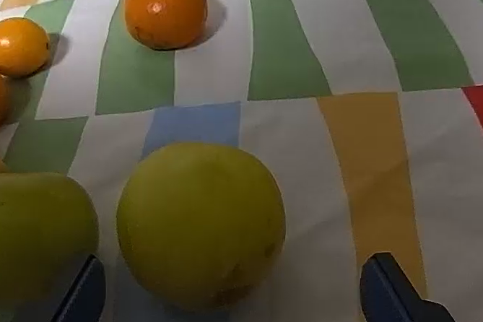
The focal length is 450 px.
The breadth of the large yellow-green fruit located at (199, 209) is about forty-four millimetres.
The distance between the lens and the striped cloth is one hundred eighty-two millimetres.
